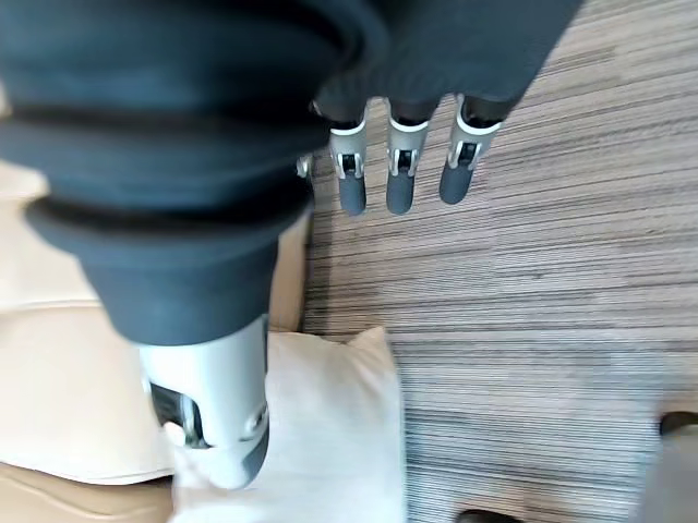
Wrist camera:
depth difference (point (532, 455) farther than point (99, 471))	15.0 centimetres
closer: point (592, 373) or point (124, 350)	point (124, 350)
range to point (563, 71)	66.3 centimetres
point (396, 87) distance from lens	7.4 centimetres
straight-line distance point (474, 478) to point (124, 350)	54.6 centimetres
